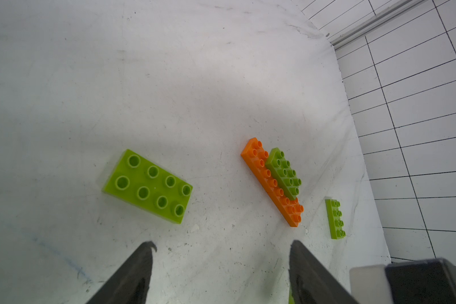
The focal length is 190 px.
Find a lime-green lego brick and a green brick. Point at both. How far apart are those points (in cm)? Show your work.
Lime-green lego brick: pixel (140, 182), depth ≈ 14.3 cm
Green brick: pixel (332, 204), depth ≈ 36.0 cm
Offset in the image plane ≈ 29.2 cm
Depth offset = 36.0 − 14.3 = 21.7 cm
Distance = √(offset in the image plane² + depth offset²) = √(29.2² + 21.7²) = 36.4 cm
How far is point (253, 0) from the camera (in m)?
0.37
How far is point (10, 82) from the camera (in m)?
0.12
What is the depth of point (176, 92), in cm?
19.7
